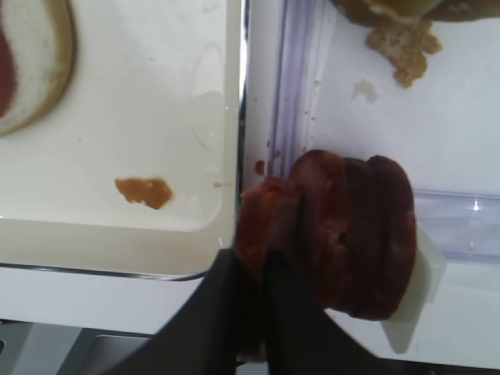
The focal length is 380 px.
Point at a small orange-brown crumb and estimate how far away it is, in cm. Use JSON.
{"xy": [144, 192], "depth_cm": 17.9}
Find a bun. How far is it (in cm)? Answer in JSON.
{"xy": [36, 70], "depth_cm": 14.7}
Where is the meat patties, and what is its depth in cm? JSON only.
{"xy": [355, 235], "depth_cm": 11.9}
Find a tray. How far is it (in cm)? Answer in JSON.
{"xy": [156, 93], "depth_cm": 16.1}
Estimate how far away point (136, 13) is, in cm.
14.9
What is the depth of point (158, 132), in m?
0.167
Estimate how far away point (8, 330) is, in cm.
42.6
